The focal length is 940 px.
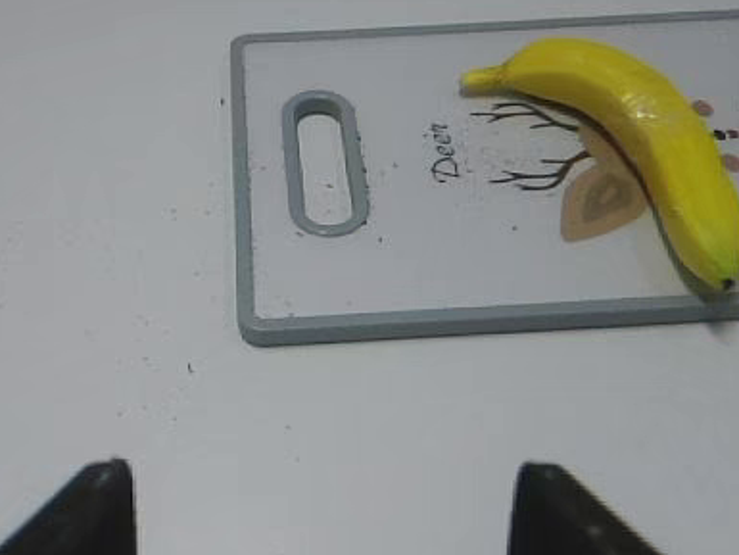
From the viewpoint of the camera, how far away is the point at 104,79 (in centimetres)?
53.4

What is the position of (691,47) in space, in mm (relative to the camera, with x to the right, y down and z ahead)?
(185, -133, 561)

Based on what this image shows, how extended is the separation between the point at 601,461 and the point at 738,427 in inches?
2.40

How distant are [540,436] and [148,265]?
0.20 m

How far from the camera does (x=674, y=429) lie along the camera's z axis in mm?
399

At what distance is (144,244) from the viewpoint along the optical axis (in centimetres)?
45.2

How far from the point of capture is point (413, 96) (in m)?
0.52

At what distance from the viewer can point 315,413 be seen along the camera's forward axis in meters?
0.40

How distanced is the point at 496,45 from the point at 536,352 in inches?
8.48

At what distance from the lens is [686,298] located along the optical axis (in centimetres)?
43.8

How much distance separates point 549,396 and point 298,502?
11.7 cm

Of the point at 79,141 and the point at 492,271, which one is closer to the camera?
the point at 492,271

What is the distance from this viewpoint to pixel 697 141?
45.8cm

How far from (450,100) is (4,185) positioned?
0.24m

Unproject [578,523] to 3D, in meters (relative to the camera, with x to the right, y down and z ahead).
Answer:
(0.022, 0.026, 0.101)

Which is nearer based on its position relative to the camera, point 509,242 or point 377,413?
point 377,413

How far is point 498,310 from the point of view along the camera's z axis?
0.43 metres

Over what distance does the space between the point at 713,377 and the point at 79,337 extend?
0.908 ft

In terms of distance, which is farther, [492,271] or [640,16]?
[640,16]

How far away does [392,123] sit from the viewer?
1.670 ft

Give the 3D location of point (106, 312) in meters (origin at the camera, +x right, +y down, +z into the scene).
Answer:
(-0.121, 0.016, 0.425)

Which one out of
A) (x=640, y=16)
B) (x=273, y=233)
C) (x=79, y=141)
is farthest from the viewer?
(x=640, y=16)

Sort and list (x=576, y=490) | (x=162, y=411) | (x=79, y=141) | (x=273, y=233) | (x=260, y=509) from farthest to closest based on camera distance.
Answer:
1. (x=79, y=141)
2. (x=273, y=233)
3. (x=162, y=411)
4. (x=260, y=509)
5. (x=576, y=490)
